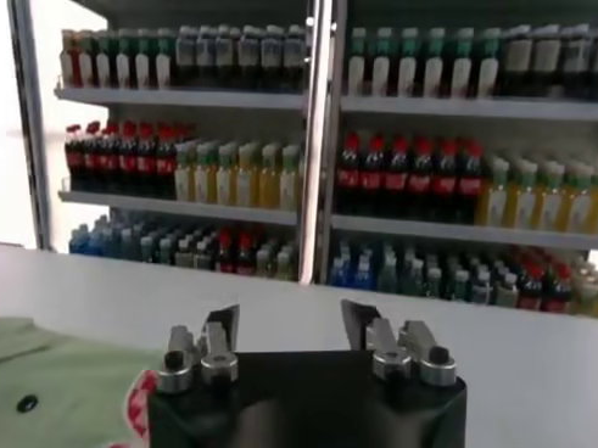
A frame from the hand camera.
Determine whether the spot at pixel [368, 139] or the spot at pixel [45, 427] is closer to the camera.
the spot at pixel [45, 427]
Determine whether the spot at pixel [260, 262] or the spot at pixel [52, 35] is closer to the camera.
the spot at pixel [260, 262]
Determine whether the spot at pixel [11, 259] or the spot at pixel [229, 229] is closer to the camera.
the spot at pixel [11, 259]
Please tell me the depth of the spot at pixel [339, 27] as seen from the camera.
1.1 meters
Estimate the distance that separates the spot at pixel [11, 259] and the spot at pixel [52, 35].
1.8 meters
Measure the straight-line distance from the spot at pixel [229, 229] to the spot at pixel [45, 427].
1.2 meters
